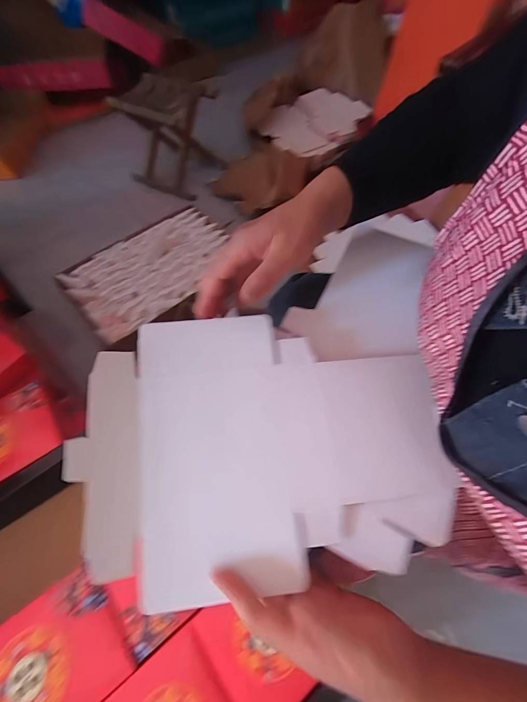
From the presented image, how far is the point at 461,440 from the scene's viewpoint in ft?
0.581

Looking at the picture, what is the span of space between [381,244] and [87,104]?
1.661 metres

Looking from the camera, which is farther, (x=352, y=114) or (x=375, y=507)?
(x=352, y=114)

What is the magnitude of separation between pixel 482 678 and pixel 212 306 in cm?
35.1

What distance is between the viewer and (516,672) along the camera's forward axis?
0.224 metres

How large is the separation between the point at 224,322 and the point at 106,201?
1.012 m

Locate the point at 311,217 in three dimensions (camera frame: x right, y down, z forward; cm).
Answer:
(4.3, -11.9, 27.4)

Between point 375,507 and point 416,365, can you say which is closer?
point 375,507

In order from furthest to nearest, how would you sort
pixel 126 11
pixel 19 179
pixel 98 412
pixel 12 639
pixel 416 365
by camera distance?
pixel 126 11 > pixel 19 179 > pixel 12 639 > pixel 416 365 > pixel 98 412

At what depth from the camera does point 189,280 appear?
83.7 centimetres

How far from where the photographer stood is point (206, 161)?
1.201 m

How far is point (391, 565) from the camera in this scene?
249 mm

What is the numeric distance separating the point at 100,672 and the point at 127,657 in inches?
1.14

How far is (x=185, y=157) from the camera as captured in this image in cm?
118.4

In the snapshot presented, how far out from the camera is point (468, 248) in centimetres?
19.6

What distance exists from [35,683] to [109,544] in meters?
0.266

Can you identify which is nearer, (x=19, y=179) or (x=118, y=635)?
(x=118, y=635)

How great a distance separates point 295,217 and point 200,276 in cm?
61.3

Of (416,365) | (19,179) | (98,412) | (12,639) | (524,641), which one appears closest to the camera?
(98,412)

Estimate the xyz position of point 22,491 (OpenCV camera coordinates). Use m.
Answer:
(-0.333, 0.194, 0.426)

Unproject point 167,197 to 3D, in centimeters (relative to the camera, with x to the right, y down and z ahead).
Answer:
(-33.4, -53.4, 107.2)

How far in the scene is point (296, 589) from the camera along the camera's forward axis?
23.7 centimetres

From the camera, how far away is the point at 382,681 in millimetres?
182
